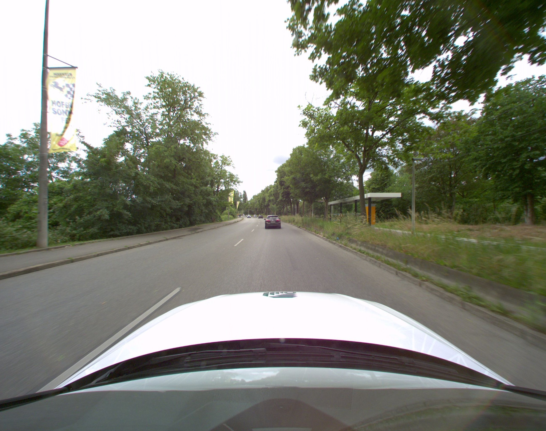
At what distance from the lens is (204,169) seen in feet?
57.1

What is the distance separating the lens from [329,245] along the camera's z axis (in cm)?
996

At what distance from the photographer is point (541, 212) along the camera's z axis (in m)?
17.5

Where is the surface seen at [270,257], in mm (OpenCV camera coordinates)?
(-213, 1523, 7340)

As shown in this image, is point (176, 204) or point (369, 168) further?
point (176, 204)

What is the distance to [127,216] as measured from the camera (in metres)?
12.4

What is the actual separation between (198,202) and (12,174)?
13643mm

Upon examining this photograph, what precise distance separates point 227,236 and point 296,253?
7740mm

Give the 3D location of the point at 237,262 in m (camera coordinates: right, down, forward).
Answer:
(-1.25, 1.54, 6.56)

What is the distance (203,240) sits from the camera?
1298cm

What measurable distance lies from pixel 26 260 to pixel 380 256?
11.3 meters

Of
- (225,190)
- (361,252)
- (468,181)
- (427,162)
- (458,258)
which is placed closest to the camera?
(458,258)

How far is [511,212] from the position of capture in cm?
489

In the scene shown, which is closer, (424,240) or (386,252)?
(424,240)

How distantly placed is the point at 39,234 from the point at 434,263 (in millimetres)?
15968

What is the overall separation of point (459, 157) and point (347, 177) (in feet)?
44.2

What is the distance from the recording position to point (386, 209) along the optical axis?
35.1 meters

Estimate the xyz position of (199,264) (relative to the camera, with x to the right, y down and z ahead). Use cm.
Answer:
(-243, 155, 643)

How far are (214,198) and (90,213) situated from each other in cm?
1536

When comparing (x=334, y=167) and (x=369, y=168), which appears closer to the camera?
(x=369, y=168)

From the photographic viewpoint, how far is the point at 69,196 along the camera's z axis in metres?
14.9

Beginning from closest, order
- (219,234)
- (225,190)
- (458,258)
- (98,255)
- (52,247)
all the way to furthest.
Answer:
(458,258) → (98,255) → (52,247) → (219,234) → (225,190)

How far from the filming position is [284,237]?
1385 centimetres
